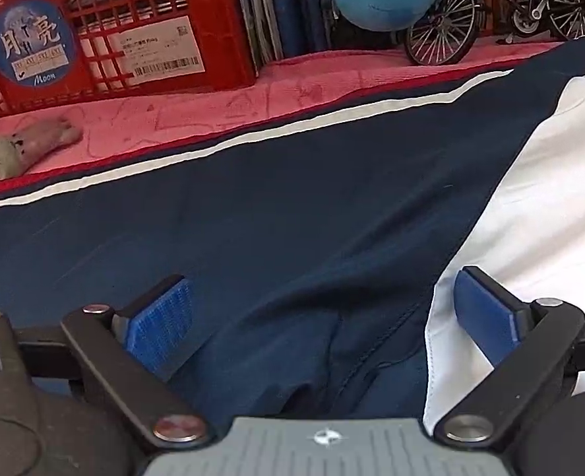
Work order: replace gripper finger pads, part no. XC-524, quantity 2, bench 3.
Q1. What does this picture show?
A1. It shows a gripper with blue pads held open over navy and white fabric spread on a pink cloth, with a red basket and spoked wheels in the background.

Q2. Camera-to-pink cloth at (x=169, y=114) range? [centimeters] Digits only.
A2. 29.2

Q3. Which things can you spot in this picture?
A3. I can see a navy and white piece of fabric, a pink cloth, a red plastic basket, spoked wheels, part of a blue rounded object, a small greyish item and the gripper's two fingers.

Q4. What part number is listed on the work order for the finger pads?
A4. XC-524

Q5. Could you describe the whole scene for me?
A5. A large piece of navy and white fabric with a cream stripe and red edging lies across a pink cloth, with a gripper's two blue-padded fingers reaching in from the bottom. Behind it are a red plastic basket with labels on it, a blue rounded object and some black spoked wheels. A small greyish item sits at the left edge.

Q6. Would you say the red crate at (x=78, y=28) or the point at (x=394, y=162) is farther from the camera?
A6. red crate

